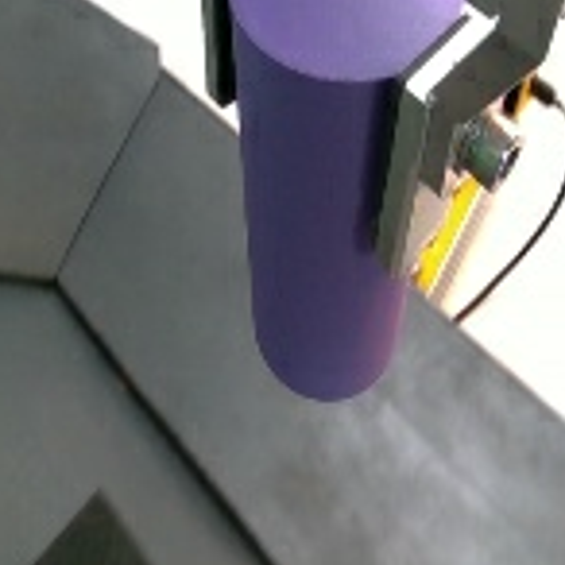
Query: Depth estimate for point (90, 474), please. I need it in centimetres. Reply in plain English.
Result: The depth is 35.5 cm.
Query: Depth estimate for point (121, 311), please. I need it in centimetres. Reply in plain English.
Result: The depth is 47.0 cm.
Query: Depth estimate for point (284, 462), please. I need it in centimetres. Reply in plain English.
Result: The depth is 40.9 cm.
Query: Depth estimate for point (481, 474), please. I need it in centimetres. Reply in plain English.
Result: The depth is 40.6 cm.
